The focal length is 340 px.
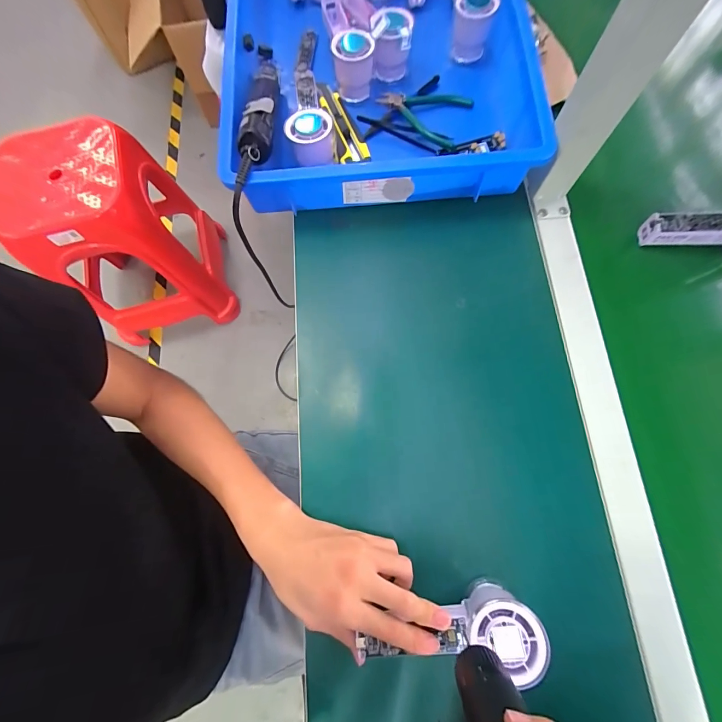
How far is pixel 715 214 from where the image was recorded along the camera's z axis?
0.38m

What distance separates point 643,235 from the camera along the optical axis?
16.09 inches

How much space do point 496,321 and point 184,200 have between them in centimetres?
117.3

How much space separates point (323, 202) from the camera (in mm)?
419

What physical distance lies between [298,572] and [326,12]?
2.386 ft

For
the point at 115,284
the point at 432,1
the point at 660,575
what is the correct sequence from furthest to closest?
the point at 115,284
the point at 432,1
the point at 660,575

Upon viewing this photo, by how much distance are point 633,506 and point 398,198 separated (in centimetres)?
46.5

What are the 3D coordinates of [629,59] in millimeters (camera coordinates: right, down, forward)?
(221, -248, 280)

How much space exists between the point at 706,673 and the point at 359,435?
25.37 inches

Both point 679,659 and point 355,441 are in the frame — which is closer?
point 679,659

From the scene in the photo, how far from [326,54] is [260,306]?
886 millimetres

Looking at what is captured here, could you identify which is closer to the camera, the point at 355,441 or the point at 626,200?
the point at 626,200

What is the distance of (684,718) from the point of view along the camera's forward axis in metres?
0.30

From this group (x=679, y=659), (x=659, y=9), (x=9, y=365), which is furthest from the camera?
(x=679, y=659)

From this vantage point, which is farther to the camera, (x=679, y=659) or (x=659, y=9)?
(x=679, y=659)

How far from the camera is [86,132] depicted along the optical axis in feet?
2.75

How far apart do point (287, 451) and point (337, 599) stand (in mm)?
260

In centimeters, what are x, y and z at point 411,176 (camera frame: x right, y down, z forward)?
(5.5, -20.3, 37.6)

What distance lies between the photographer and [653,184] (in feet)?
1.33

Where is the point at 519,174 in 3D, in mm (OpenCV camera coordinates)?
(183, -214, 391)

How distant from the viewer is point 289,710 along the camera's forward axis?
3.080 ft

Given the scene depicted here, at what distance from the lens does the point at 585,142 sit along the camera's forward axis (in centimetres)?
35.6

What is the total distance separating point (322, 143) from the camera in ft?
1.28
